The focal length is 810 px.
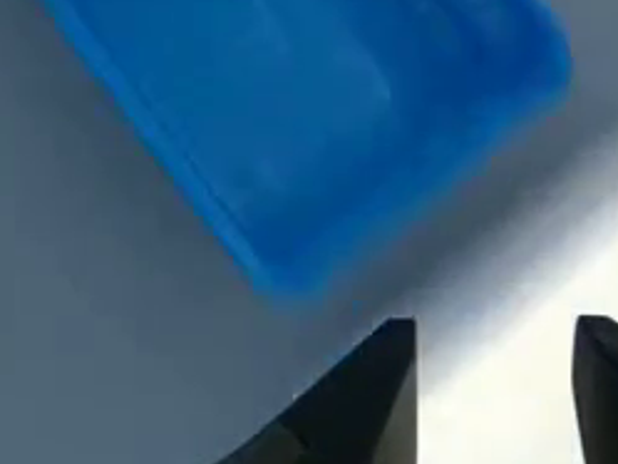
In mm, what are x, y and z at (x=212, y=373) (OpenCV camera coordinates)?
(-28, 43, 254)

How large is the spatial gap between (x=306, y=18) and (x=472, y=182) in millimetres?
79

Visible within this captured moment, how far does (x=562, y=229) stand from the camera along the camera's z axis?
27.0 centimetres

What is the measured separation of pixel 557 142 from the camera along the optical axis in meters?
0.29

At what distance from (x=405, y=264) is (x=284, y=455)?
0.673 ft

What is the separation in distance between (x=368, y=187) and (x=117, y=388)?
0.10 meters

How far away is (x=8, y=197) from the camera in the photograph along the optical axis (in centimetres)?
24.2

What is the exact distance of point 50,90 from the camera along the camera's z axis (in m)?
0.24

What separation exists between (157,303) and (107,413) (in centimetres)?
3.4

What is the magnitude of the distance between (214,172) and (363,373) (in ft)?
0.57

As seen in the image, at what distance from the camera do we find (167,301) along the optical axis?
251 millimetres

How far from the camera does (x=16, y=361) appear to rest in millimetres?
241

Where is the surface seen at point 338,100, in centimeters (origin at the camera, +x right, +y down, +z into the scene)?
(1.1, -4.3, 26.4)

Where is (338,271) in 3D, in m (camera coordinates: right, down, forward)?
(0.011, 0.013, 0.265)

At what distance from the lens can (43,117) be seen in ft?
0.80

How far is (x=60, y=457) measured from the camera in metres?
0.24

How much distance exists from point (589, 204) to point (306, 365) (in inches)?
4.46

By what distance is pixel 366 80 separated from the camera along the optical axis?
0.27m
